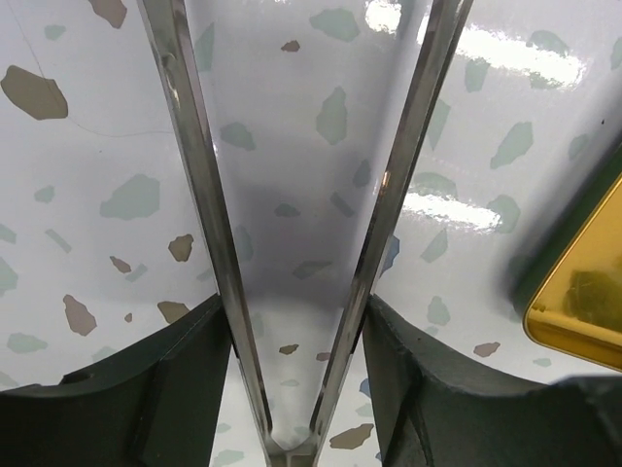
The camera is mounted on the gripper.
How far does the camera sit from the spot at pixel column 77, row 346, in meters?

roughly 0.162 meters

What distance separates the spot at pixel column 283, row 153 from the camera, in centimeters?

roughly 12.4 centimeters

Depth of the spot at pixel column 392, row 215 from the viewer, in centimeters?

roughly 13.3 centimeters

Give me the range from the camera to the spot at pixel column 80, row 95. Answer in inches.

roughly 4.5 inches

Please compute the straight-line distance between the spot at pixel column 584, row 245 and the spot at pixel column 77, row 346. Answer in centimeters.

roughly 20.9 centimeters

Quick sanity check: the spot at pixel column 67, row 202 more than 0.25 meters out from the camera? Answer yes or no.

no

